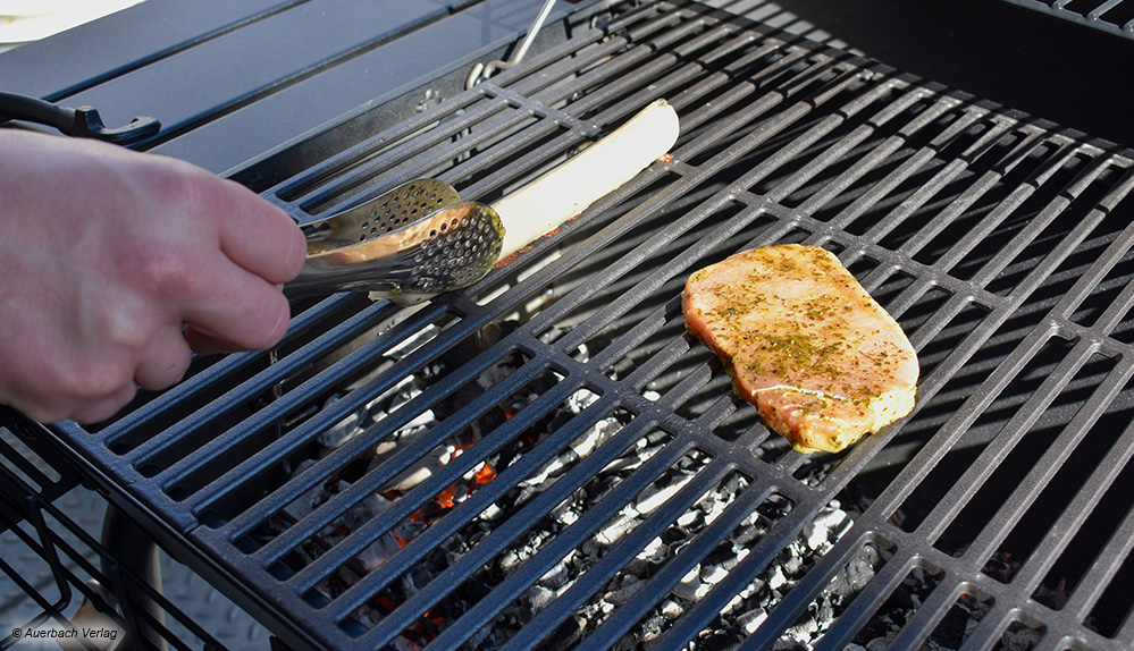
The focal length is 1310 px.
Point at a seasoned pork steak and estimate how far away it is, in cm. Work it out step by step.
Location: (803, 344)
Endpoints: (707, 267), (900, 416)
Size in pixels = √((900 − 707)² + (416 − 267)²) = 244 px
Real size ≈ 13.3 cm
Distance = focal length × real size ÷ size in pixels = 1310 × 13.3 ÷ 244 = 71.4 cm
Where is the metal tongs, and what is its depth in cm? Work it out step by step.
Location: (402, 245)
Endpoints: (284, 286), (502, 227)
Size in pixels = √((502 − 284)² + (286 − 227)²) = 226 px
Real size ≈ 11.8 cm
Distance = focal length × real size ÷ size in pixels = 1310 × 11.8 ÷ 226 = 68.4 cm
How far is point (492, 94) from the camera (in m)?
0.90
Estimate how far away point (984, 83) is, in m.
0.91
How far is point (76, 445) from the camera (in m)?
0.65
